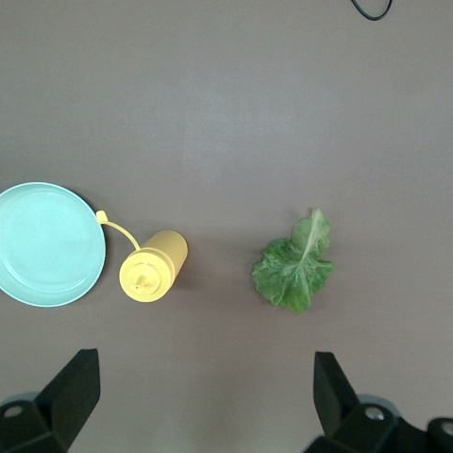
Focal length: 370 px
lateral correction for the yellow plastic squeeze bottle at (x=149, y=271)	left
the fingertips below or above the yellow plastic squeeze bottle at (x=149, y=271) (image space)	below
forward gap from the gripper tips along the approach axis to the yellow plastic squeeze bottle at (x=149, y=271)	25.8cm
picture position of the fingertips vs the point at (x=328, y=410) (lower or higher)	higher
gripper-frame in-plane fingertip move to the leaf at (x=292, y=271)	10.6cm to the right, 5.7cm down
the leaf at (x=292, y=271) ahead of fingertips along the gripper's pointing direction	41.1cm
